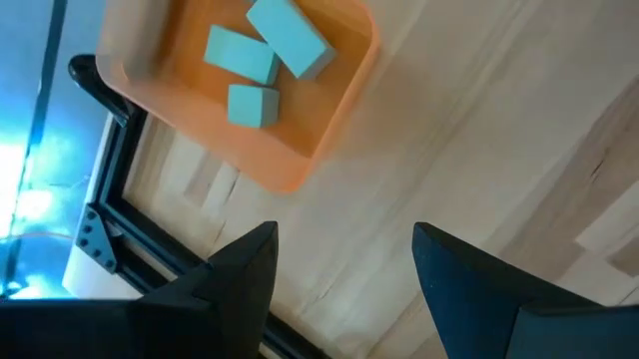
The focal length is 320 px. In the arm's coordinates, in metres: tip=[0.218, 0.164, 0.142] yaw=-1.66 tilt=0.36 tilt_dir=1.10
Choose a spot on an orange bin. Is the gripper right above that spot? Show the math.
Orange bin: pixel (290, 155)
Where the gripper would land: (402, 166)
Offset right in the image ≈ -0.092 m
Offset up in the image ≈ 0.006 m
Image right, in the arm's axes = (cos(yaw), sin(yaw)) = (cos(-1.66), sin(-1.66)) = (-0.089, -0.996)
Image up, in the arm's axes = (-sin(yaw), cos(yaw)) = (0.996, -0.089)
Move = offset right × image right + offset up × image up = -0.092 × (-0.089, -0.996) + 0.006 × (0.996, -0.089) = (0.014, 0.091) m
Target = tip + move = (0.218, 0.164) + (0.014, 0.091) = (0.232, 0.255) m
Length of the move = √(0.014² + 0.091²) = 0.092 m
Lined up (within 0.02 m)? 0.092 ≥ 0.02, so no
